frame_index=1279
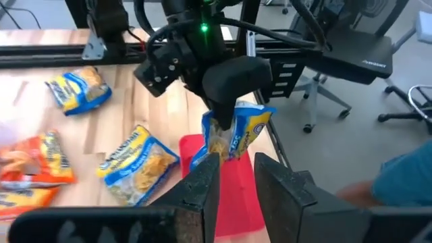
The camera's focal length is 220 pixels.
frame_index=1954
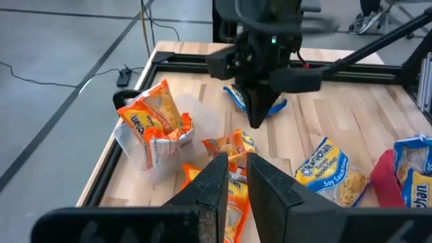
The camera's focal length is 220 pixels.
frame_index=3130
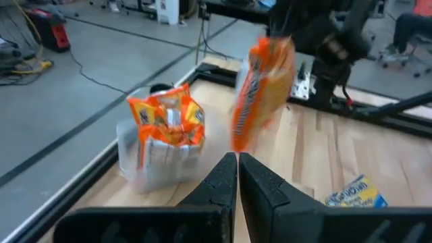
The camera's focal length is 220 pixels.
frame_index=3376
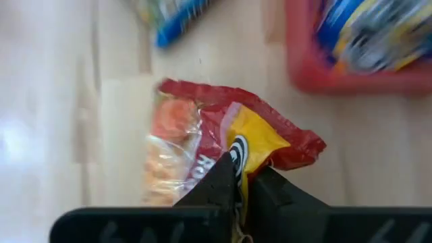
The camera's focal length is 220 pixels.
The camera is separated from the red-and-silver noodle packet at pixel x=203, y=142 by 12.1 centimeters.
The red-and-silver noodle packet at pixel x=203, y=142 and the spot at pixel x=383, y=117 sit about 12.9 centimeters from each other.
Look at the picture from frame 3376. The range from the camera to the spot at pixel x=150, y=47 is 16.9 centimeters.
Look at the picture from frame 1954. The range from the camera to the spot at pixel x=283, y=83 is 26.2 centimeters.
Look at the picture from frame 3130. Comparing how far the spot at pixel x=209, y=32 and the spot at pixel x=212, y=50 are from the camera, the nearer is the spot at pixel x=212, y=50.
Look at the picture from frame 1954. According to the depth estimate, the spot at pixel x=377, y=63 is 69.5 centimeters from the camera.
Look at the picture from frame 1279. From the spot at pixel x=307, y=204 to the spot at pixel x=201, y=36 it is 21.4 centimeters.
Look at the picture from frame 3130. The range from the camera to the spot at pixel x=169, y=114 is 37.2 centimeters.
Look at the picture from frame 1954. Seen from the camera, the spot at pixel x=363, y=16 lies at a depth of 262.1 centimeters.
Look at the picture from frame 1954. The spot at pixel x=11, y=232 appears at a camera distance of 114.8 centimeters.
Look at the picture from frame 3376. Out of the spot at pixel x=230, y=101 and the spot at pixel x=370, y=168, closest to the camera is the spot at pixel x=230, y=101.
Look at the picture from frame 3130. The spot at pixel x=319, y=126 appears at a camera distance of 54.8 centimeters.
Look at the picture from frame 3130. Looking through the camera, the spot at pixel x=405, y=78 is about 290.2 centimeters away.
